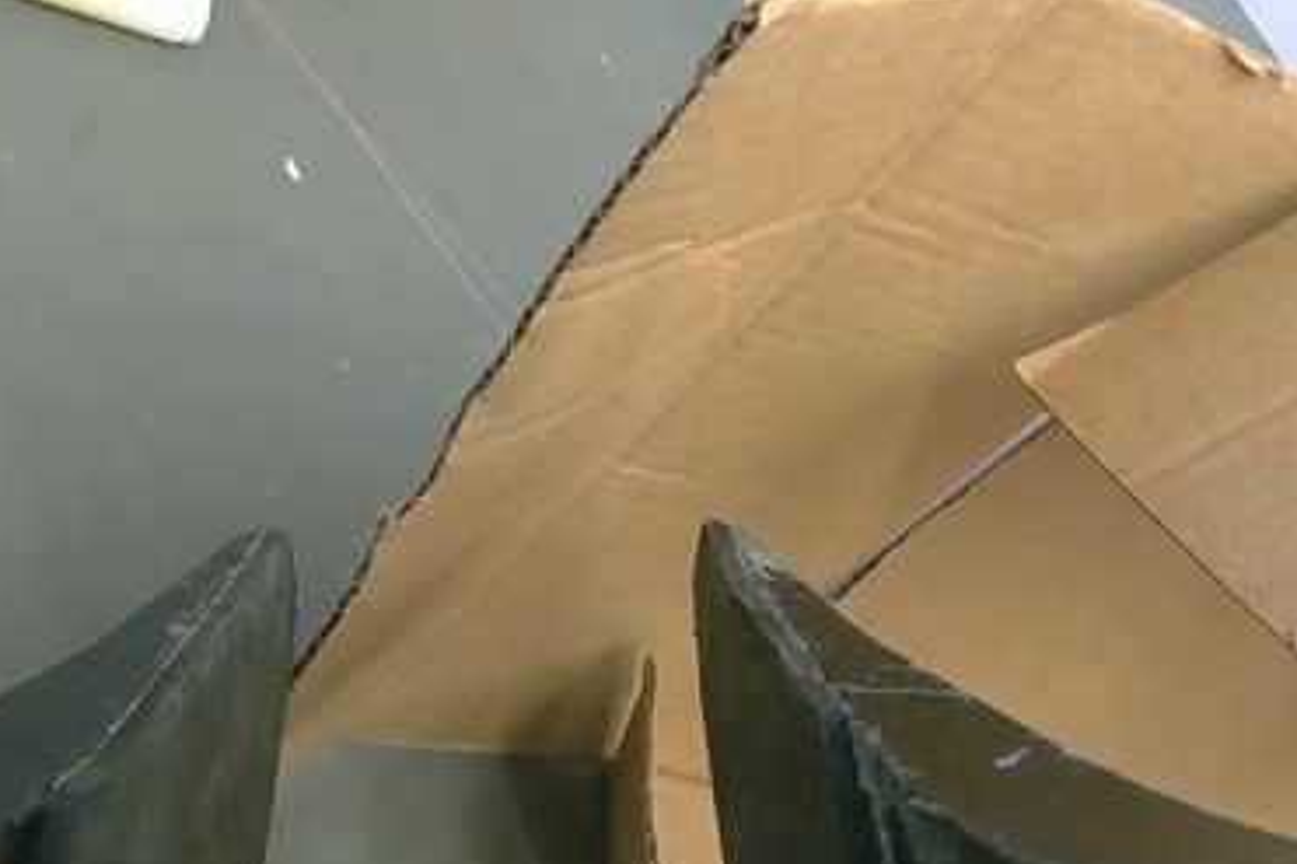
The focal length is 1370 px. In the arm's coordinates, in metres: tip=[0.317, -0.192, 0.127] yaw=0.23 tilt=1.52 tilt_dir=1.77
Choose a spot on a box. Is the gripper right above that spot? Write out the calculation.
Box: at (987, 281)
Going straight down, the gripper lands at: (170, 850)
Offset right in the picture ≈ 0.056 m
Offset up in the picture ≈ 0.041 m
Picture right, in the arm's axes = (cos(yaw), sin(yaw)) = (cos(0.23), sin(0.23)) = (0.974, 0.228)
Picture up, in the arm's axes = (-sin(yaw), cos(yaw)) = (-0.228, 0.974)
Move = offset right × picture right + offset up × picture up = 0.056 × (0.974, 0.228) + 0.041 × (-0.228, 0.974) = (0.045, 0.053) m
New position = tip + move = (0.317, -0.192) + (0.045, 0.053) = (0.362, -0.139) m
Length of the move = √(0.045² + 0.053²) = 0.070 m
Lined up (within 0.02 m)? 0.070 ≥ 0.02, so no
